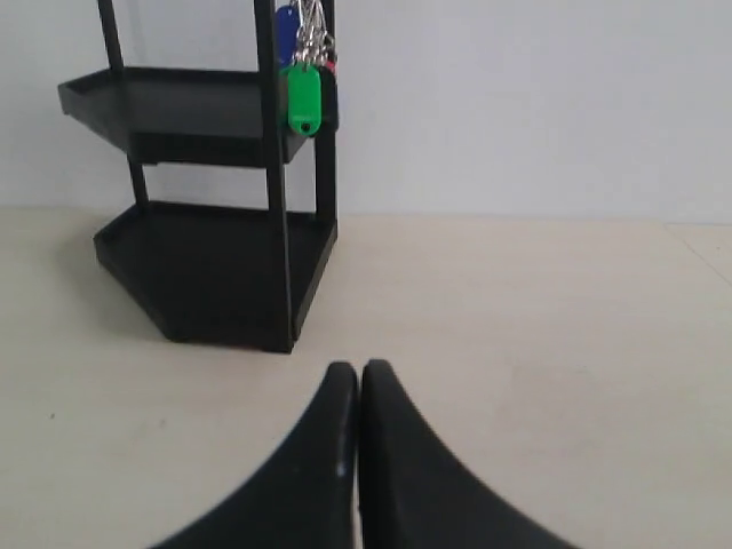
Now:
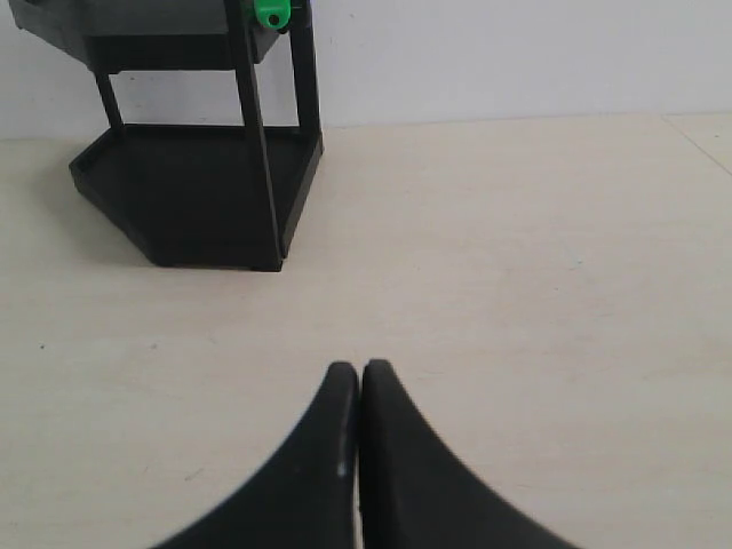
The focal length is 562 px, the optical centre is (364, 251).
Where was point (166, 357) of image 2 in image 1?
[172, 438]
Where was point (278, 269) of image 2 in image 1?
[289, 351]
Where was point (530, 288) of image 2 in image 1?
[535, 389]
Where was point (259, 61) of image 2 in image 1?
[288, 161]
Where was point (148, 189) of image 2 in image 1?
[167, 265]
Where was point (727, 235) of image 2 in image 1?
[729, 346]
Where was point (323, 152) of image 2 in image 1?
[337, 238]
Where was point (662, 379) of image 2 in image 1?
[666, 492]
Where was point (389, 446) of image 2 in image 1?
on the gripper
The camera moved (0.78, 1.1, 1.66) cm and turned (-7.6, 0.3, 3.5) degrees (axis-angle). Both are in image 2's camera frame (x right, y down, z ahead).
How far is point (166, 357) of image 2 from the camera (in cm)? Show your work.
Same point in image 1: (172, 438)
Lens distortion: small
With the camera's turn undone = (172, 438) rotated by (7.6, -0.3, -3.5) degrees = (185, 369)
Shift in x = 185 - 166 = 19 px
Pixels from centre = 185 - 364 = -179 px
Depth = (focal length * move right - pixels from centre * move ahead) / shift = (562 * 0.78 - (-179) * 1.66) / 19 = (438.36 - (-297.14)) / 19 = 735.5 / 19 = 38.7 cm
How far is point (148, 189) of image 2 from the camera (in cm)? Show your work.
Same point in image 1: (167, 265)
Lens distortion: small
With the camera's turn undone = (167, 265) rotated by (7.6, -0.3, -3.5) degrees = (162, 202)
Shift in x = 162 - 148 = 14 px
Pixels from centre = 162 - 364 = -202 px
Depth = (focal length * move right - pixels from centre * move ahead) / shift = (562 * 0.78 - (-202) * 1.66) / 14 = (438.36 - (-335.32)) / 14 = 773.68 / 14 = 55.3 cm
